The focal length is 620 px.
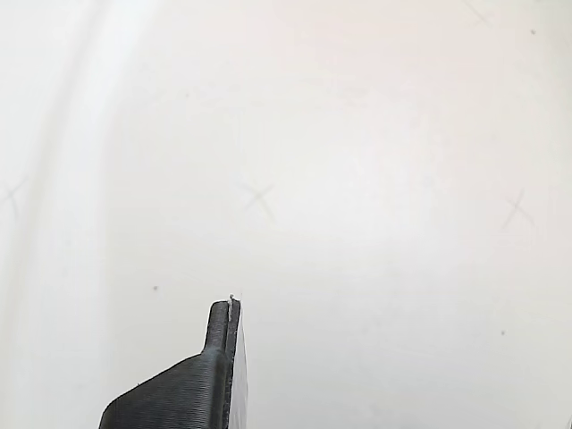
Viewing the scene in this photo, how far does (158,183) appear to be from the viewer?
0.790 ft

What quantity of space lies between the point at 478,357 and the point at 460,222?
0.185 feet

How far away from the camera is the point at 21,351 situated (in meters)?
0.21

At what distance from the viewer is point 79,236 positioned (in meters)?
0.23

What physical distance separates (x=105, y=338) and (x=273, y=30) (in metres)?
0.16

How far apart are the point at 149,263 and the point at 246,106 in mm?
79

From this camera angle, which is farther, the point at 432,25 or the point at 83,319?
the point at 432,25

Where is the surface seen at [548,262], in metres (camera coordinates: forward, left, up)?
(0.239, -0.103, -0.019)

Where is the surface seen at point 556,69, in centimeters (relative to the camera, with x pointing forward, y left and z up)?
(28.2, -13.0, 7.6)

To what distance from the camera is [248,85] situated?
0.26 metres

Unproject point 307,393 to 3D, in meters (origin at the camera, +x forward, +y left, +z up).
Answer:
(0.213, -0.002, -0.063)

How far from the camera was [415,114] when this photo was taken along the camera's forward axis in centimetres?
26.2

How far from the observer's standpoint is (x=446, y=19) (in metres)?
0.29

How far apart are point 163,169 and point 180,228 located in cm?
2.7

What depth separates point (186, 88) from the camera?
26.0 centimetres

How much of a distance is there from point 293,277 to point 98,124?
10.7 cm

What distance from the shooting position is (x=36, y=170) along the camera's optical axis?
0.24 meters

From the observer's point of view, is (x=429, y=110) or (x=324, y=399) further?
(x=429, y=110)

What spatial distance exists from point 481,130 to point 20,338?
0.702 ft

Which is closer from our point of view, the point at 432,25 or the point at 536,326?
the point at 536,326

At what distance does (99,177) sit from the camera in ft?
0.79
